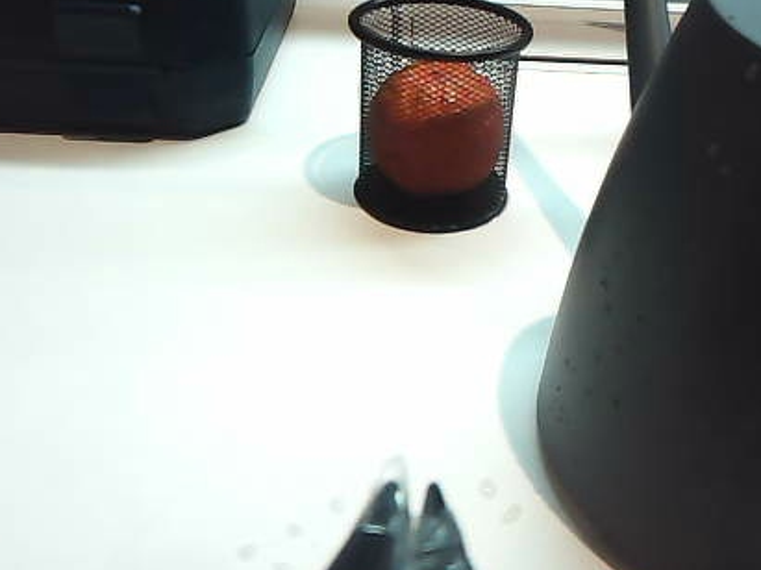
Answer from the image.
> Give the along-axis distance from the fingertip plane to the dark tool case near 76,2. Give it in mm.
363
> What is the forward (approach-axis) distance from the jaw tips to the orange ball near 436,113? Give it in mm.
301
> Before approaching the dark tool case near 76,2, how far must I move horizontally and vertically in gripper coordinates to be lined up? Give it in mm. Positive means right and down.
-209, 53
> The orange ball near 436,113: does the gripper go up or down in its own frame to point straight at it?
down
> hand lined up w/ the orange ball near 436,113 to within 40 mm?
no
